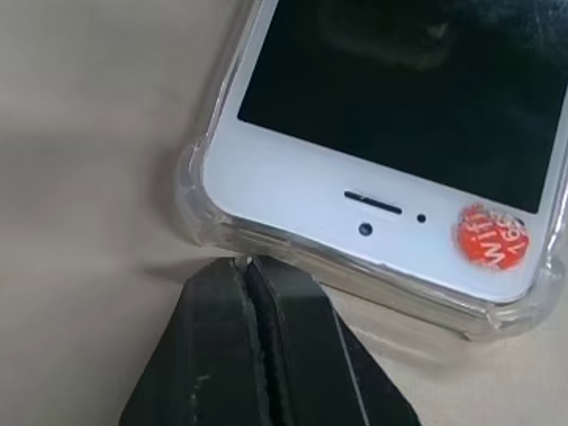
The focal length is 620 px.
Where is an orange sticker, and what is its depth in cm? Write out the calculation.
Position in the image: (495, 237)
Edge pixels: (455, 226), (525, 253)
Apparent size = √((525 − 455)² + (253 − 226)²) = 75 px
Actual size ≈ 1.1 cm
Distance = focal length × actual size ÷ apparent size = 620 × 1.1 ÷ 75 = 9.1 cm
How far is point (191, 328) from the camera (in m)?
0.072
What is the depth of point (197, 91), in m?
0.110
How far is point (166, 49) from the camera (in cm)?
11.2
